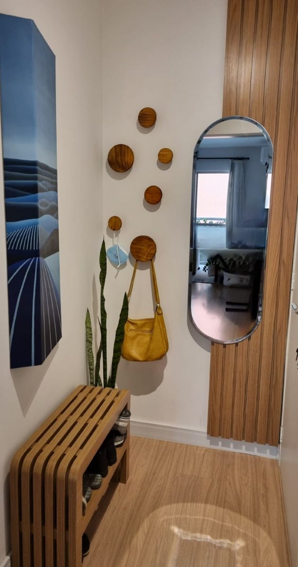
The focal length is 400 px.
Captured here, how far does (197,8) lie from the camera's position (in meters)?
2.08

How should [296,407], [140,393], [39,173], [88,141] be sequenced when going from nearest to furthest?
[39,173]
[296,407]
[88,141]
[140,393]

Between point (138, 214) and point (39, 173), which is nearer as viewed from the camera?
point (39, 173)

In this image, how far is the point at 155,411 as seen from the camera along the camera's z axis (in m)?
2.52

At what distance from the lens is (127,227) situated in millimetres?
2367

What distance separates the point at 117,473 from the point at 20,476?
79cm

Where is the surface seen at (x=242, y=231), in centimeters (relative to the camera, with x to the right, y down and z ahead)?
(51, -28, 219)

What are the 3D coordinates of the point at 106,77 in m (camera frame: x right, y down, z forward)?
(-0.24, -1.17, 2.26)

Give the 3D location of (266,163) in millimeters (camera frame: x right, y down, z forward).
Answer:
(621, -636, 2105)

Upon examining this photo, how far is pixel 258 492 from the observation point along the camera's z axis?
2.07 m

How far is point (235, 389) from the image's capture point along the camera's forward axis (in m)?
2.35

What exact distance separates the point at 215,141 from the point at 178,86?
1.20 feet

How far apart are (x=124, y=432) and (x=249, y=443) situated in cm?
85

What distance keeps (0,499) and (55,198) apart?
1182mm

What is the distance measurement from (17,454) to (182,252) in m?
1.34

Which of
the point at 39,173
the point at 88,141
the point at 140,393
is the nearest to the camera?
the point at 39,173

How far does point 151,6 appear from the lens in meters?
2.14

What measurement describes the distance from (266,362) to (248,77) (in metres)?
1.54

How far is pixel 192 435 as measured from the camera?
2473mm

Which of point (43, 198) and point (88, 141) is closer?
point (43, 198)

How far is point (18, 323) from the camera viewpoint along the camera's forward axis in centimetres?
143

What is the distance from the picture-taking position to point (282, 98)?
6.67 feet
